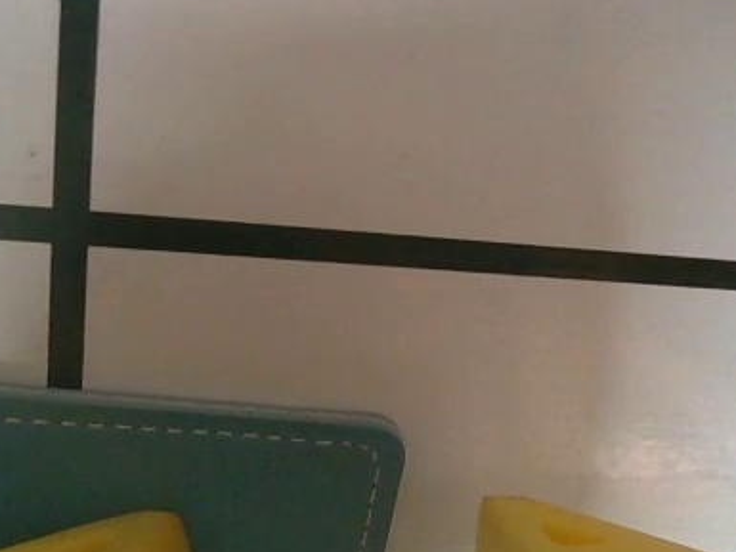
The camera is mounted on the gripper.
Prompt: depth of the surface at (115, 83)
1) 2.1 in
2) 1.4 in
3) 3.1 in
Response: 3)

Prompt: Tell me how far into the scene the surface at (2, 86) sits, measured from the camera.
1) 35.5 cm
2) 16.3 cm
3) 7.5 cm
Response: 3)

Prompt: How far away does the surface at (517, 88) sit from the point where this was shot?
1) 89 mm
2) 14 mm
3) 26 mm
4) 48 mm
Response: 1)

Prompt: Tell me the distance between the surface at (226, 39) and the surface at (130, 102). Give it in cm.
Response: 1.2 cm

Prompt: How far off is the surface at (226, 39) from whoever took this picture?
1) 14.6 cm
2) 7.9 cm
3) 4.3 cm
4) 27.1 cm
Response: 2)

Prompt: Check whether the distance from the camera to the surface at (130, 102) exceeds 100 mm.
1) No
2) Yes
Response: 1)

